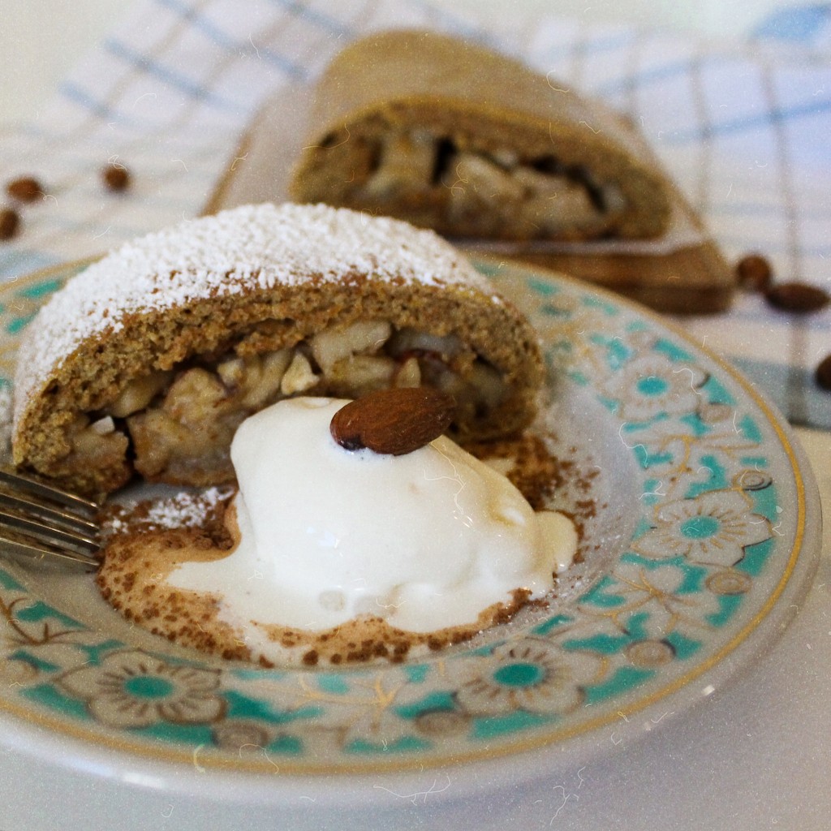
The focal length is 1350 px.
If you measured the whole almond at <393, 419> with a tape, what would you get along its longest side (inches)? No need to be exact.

approx. 1in

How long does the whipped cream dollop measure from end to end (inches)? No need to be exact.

approx. 3in

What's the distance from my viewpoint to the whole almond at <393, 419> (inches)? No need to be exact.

approx. 10in

